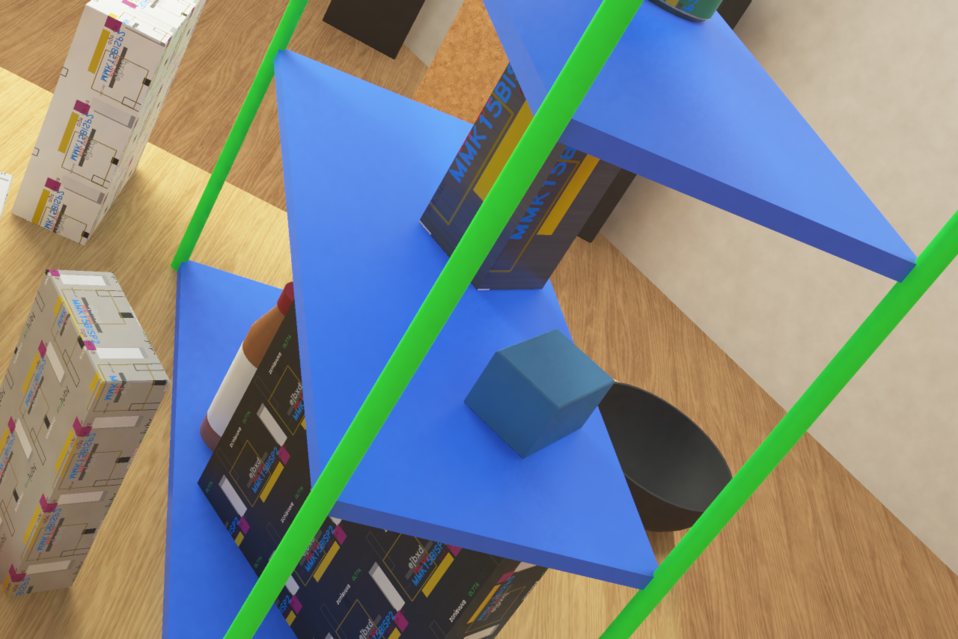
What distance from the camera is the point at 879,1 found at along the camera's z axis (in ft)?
10.690

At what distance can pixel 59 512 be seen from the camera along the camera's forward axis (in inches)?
25.69

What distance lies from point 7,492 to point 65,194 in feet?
1.108

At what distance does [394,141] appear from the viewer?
2.872 ft

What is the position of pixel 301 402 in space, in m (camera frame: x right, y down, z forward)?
(-0.108, 0.051, 0.731)

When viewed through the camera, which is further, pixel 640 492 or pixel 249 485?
pixel 640 492

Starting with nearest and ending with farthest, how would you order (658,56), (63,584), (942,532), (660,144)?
(660,144)
(658,56)
(63,584)
(942,532)

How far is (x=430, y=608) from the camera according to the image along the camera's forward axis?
2.187 feet

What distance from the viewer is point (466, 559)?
0.646 meters

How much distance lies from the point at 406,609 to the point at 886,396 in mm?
2912

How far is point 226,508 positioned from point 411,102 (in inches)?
14.10

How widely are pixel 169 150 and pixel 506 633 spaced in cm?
233.3

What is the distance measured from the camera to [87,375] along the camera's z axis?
0.610 meters

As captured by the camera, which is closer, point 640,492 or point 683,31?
point 683,31

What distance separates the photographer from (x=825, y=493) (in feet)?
10.677

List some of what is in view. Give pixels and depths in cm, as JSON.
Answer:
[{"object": "bowl", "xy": [662, 458], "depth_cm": 111.0}]

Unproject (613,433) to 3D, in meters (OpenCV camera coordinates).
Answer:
(0.125, 0.106, 1.107)

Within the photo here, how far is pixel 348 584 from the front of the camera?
712 mm
